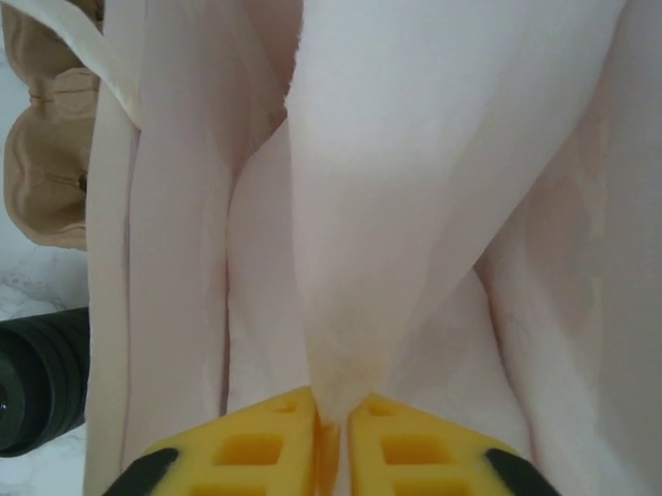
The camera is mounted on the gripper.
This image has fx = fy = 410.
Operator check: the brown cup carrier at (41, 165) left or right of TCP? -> Left.
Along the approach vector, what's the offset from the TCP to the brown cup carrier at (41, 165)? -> 0.217 metres.
